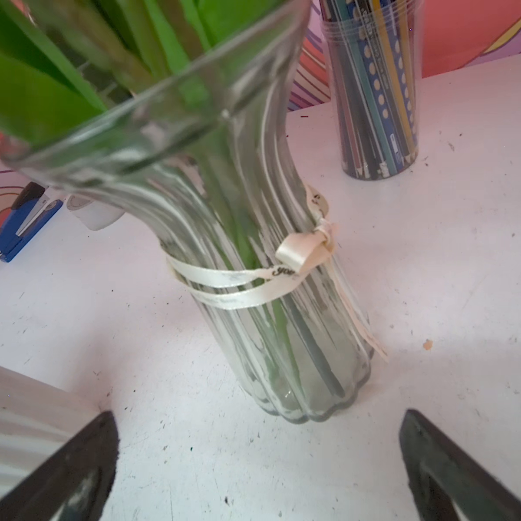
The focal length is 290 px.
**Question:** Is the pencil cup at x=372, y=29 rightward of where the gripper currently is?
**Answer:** Yes

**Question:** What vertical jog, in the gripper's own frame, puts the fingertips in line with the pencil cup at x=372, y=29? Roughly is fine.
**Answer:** Up by 14 centimetres

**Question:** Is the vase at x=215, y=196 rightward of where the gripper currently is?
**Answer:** No

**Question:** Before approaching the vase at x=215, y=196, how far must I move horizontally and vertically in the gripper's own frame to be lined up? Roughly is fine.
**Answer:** Left by 2 centimetres, up by 6 centimetres

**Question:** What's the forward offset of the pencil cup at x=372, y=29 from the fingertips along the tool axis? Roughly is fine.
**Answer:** 22 centimetres

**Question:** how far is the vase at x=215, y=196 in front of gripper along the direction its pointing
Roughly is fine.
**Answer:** 3 centimetres

